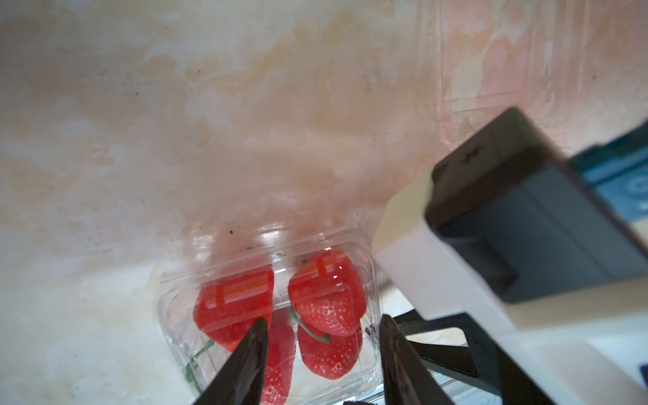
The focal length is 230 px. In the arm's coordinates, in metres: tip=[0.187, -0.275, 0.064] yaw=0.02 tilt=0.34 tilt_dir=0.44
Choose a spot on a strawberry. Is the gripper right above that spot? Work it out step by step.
Strawberry: at (230, 315)
Going straight down, the gripper lands at: (295, 257)
Offset right in the image ≈ -0.037 m
Offset up in the image ≈ -0.002 m
Image right, in the arm's axes = (cos(yaw), sin(yaw)) = (cos(0.02), sin(0.02)) = (1.000, 0.020)
Image up, in the arm's axes = (-sin(yaw), cos(yaw)) = (-0.020, 1.000)
Move = offset right × image right + offset up × image up = -0.037 × (1.000, 0.020) + (-0.002) × (-0.020, 1.000) = (-0.037, -0.003) m
Target = tip + move = (0.187, -0.275) + (-0.037, -0.003) = (0.150, -0.278) m
Distance to move = √((-0.037)² + (-0.003)²) = 0.037 m
Lined up (within 0.02 m)? 0.037 ≥ 0.02, so no
